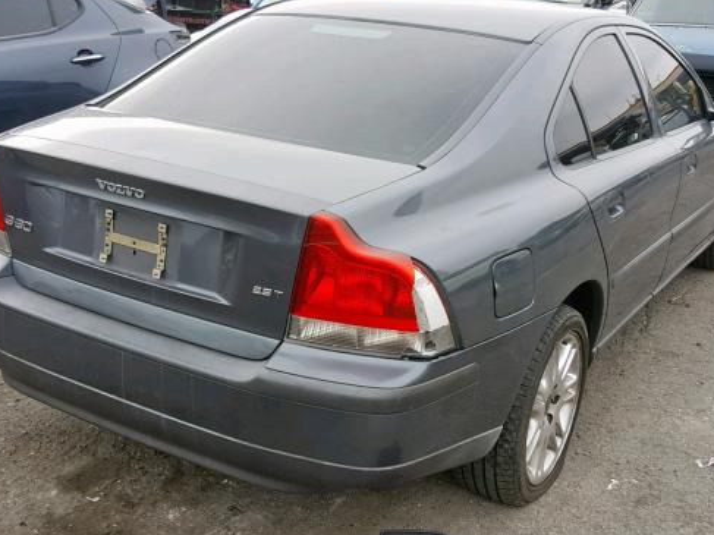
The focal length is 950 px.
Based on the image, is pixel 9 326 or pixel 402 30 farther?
pixel 402 30

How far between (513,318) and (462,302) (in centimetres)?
27

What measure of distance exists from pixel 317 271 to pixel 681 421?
211 centimetres

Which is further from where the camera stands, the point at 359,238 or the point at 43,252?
the point at 43,252

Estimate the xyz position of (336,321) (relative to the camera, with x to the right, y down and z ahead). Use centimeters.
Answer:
(-5, 14, 243)

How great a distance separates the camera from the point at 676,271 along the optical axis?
450 cm

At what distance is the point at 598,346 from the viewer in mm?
3540

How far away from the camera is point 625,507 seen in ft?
10.6

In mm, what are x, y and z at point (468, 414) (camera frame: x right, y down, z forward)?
(308, 405, 2636)

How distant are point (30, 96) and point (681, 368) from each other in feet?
12.4

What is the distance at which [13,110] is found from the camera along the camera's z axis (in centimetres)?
530

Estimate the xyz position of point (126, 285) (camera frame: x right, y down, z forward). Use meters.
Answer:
(-0.65, 0.05, 2.68)

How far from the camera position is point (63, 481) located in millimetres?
3166

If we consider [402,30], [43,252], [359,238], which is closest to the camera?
[359,238]

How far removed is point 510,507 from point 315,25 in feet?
6.07

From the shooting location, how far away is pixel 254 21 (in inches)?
145

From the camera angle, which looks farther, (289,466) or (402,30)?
(402,30)

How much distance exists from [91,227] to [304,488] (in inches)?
37.7

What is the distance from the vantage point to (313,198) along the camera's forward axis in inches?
96.9

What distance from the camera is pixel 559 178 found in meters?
3.07

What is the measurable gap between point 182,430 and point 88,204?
700 mm

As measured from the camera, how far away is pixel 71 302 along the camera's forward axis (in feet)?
9.11

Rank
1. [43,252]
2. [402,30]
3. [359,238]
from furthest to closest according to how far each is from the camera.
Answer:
[402,30]
[43,252]
[359,238]
